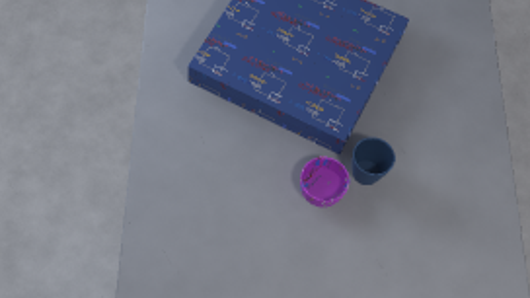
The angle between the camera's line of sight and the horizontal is 64 degrees.
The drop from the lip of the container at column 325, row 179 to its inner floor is 2.5 centimeters.
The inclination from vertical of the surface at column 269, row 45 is 90 degrees.
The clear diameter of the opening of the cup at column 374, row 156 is 4.8 centimeters.
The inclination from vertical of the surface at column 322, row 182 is 90 degrees.
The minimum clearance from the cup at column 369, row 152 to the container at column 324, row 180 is 0.8 centimeters.
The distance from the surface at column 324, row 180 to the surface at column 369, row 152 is 6.8 centimeters.
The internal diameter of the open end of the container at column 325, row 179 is 5.8 centimeters.
